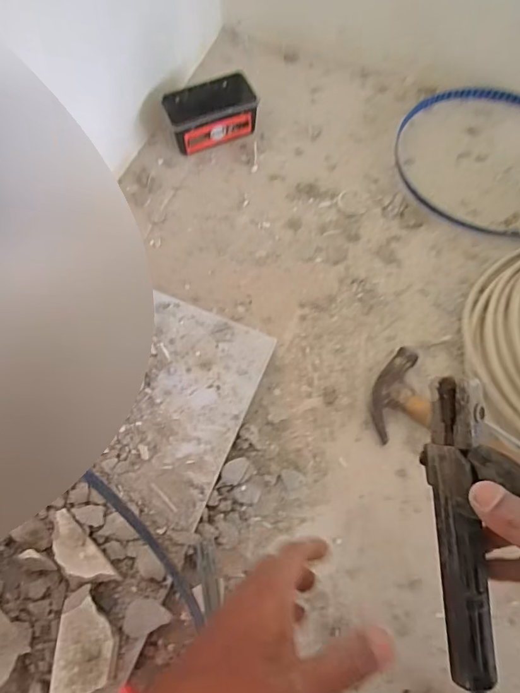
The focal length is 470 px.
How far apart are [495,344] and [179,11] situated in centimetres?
68.4

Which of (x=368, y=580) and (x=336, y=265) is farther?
(x=336, y=265)

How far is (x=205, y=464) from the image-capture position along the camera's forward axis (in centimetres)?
51.7

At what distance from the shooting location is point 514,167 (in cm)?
69.9

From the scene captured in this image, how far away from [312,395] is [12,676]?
40.3cm

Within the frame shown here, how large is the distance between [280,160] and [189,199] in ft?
0.51

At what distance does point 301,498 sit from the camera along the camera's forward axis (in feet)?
1.73

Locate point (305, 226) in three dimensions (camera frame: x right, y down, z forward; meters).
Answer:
(0.066, -0.172, 0.673)

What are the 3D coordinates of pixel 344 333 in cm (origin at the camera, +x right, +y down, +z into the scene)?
(11.0, -1.7, 60.7)

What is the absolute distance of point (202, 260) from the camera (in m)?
0.66

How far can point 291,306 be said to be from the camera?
0.62 m

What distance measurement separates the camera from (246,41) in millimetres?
847

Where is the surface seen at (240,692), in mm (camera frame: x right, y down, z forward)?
(-9, 158, 215)

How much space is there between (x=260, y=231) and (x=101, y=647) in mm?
523

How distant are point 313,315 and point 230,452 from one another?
20.8 cm

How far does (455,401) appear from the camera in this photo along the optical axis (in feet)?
0.95

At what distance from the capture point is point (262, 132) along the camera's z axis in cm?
74.4

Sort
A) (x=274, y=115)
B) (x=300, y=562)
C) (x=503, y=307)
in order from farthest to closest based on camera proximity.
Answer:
(x=274, y=115) > (x=503, y=307) > (x=300, y=562)

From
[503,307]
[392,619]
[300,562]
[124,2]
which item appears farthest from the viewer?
[124,2]

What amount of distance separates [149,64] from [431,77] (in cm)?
45.8

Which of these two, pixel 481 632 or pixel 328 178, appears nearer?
pixel 481 632

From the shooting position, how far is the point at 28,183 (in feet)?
2.10
